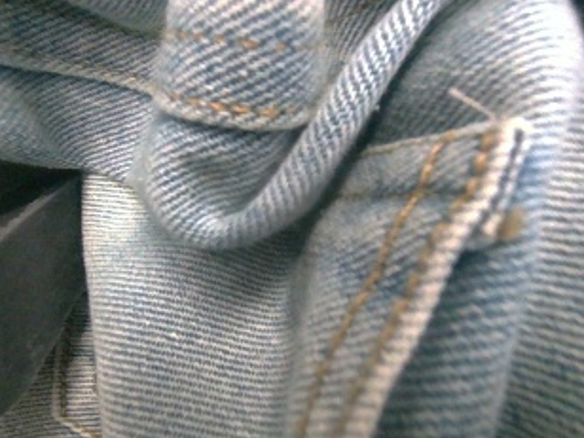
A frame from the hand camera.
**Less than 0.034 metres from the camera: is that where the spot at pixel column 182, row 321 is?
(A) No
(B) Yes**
(A) No

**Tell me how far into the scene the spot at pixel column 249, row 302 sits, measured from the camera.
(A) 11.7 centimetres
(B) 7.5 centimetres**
(B) 7.5 centimetres

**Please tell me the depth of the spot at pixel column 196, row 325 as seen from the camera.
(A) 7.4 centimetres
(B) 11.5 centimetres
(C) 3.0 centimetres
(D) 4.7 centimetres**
(A) 7.4 centimetres

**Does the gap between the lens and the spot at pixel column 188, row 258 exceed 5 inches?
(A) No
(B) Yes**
(A) No

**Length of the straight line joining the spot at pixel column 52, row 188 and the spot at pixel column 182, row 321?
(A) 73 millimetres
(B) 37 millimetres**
(B) 37 millimetres

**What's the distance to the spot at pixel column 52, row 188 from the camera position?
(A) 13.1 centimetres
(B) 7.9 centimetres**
(B) 7.9 centimetres

